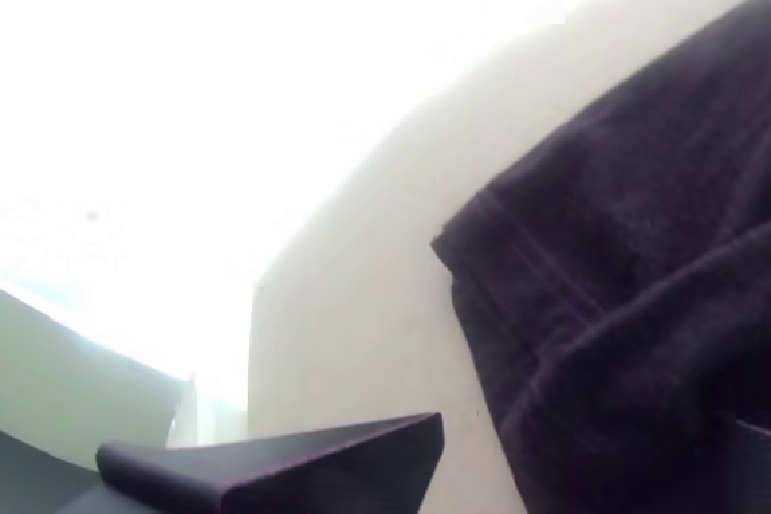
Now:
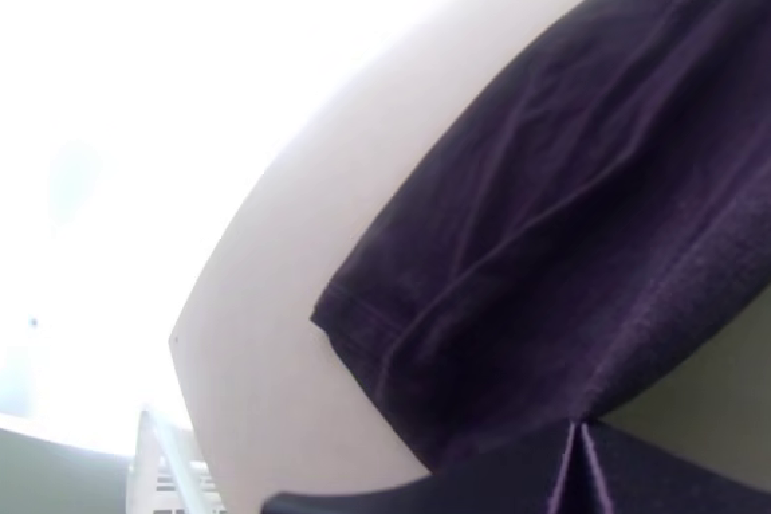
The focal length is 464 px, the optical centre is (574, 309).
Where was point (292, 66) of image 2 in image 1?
out of view
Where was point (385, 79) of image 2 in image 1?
out of view
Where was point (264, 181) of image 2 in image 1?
[429, 103]
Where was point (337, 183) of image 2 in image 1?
[559, 118]
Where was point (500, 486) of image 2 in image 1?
on the gripper
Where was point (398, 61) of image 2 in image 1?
out of view
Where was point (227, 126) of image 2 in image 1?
[391, 30]
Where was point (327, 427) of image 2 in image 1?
out of view
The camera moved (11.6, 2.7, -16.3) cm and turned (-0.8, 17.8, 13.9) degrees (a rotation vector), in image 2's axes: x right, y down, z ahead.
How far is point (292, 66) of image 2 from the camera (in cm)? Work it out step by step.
Match in image 1: out of view, so can't triangulate
Depth ~ 46.3 cm
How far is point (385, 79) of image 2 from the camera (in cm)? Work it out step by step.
Match in image 1: out of view, so can't triangulate
Depth ~ 38.9 cm
